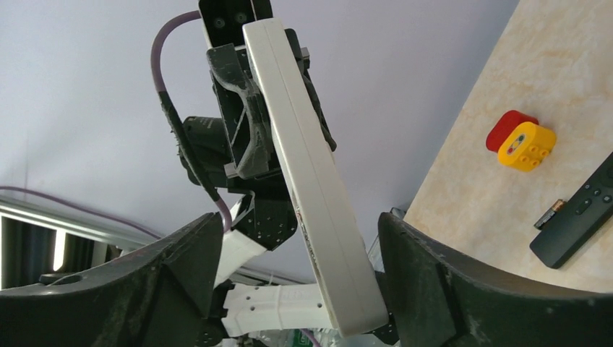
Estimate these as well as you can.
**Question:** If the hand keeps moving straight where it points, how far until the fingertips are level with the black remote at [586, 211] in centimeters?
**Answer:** 9.4

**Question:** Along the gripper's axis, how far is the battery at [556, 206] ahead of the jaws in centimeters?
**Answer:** 11.9

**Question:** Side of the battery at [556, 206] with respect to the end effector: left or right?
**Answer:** right

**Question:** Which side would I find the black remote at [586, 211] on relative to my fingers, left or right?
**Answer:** right

